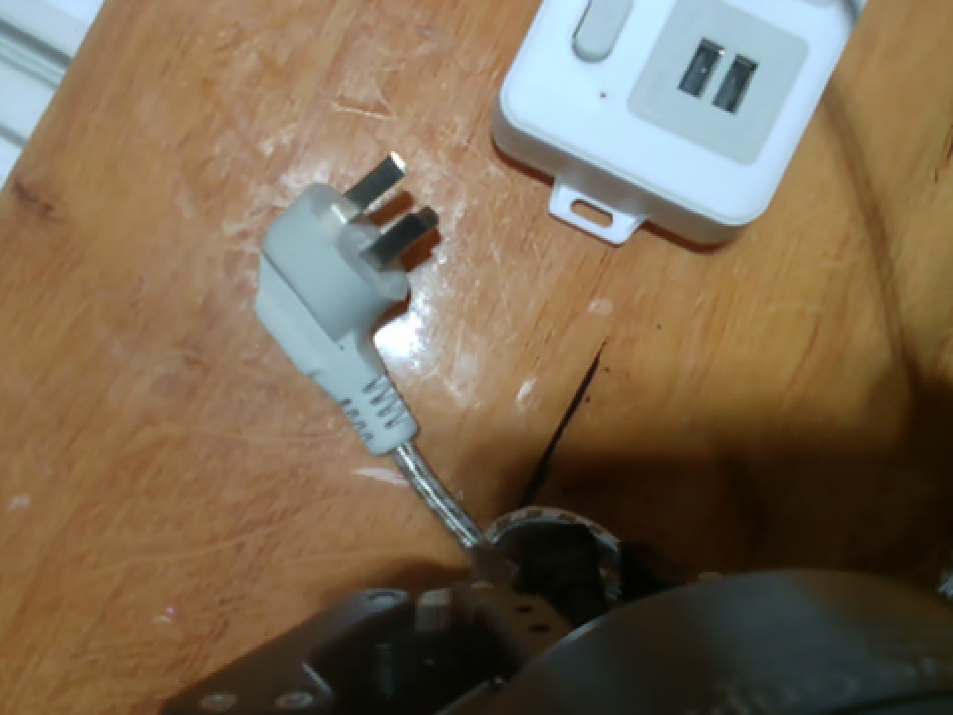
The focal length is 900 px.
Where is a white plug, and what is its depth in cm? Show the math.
Position in the image: (330, 275)
Edge pixels: (259, 292), (394, 305)
Size in pixels = √((394 - 259)² + (305 - 292)²) = 136 px
Actual size ≈ 3.3 cm
Depth = focal length × actual size / size in pixels = 900 × 3.3 / 136 = 21.8 cm
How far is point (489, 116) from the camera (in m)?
0.246
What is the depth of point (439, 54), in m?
0.247
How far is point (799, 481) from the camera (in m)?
0.242
